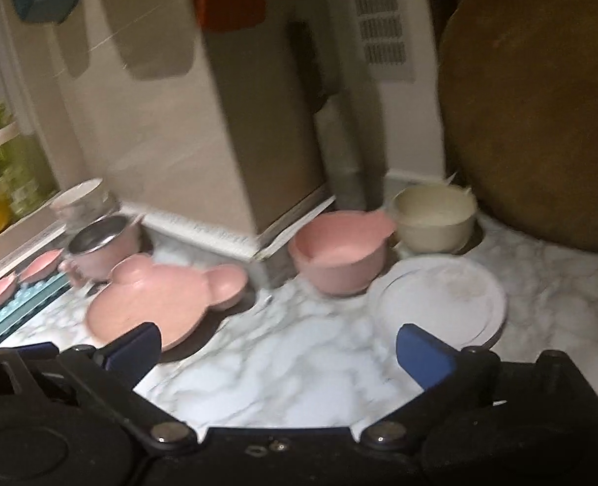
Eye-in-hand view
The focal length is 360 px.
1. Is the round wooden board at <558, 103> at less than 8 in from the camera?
no
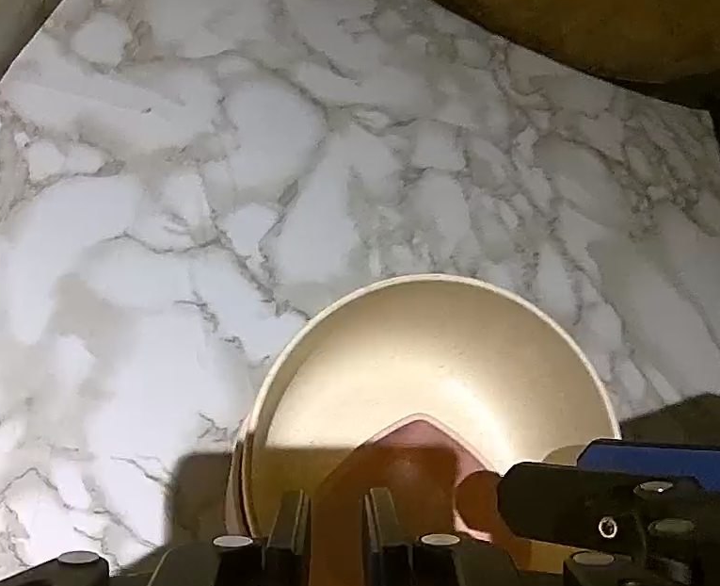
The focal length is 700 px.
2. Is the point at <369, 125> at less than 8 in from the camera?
no
